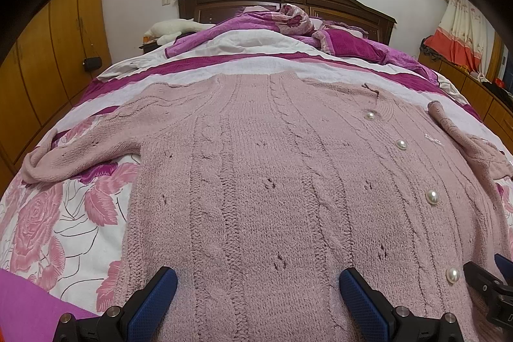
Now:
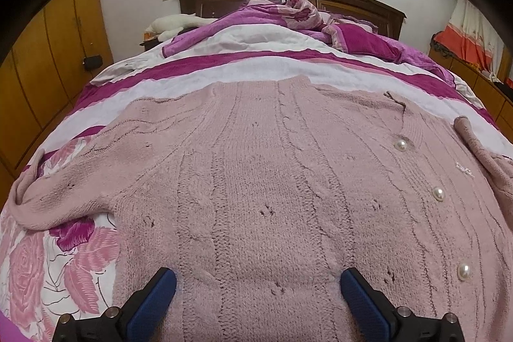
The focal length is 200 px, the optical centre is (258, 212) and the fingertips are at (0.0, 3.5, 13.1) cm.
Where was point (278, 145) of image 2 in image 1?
[269, 113]
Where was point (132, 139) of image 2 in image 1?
[153, 108]
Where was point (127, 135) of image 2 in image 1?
[149, 106]
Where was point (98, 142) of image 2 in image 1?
[122, 111]
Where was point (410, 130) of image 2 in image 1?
[381, 109]
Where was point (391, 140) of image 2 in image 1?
[361, 113]
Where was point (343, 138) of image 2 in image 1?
[319, 110]
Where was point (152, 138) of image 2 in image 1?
[169, 109]
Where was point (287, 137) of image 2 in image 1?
[276, 109]
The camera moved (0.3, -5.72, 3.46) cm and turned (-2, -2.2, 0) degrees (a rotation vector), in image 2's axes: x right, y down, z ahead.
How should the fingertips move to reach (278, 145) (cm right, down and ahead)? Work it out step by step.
Match in image 1: (269, 113)
Lens distortion: too large to triangulate
Estimated depth ≈ 14.6 cm
Right of the camera ≈ 1.5 cm
Down from the camera ≈ -5.1 cm
Offset = (right, down, depth) - fingertips = (1.5, -5.1, 14.6) - (0.0, 3.5, 13.1) = (1.5, -8.6, 1.5) cm
Between the fingers? no
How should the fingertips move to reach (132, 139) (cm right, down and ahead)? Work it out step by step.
Match in image 1: (153, 108)
Lens distortion: too large to triangulate
Estimated depth ≈ 14.7 cm
Right of the camera ≈ -11.6 cm
Down from the camera ≈ -6.7 cm
Offset = (right, down, depth) - fingertips = (-11.6, -6.7, 14.7) - (0.0, 3.5, 13.1) = (-11.6, -10.2, 1.6) cm
Between the fingers? no
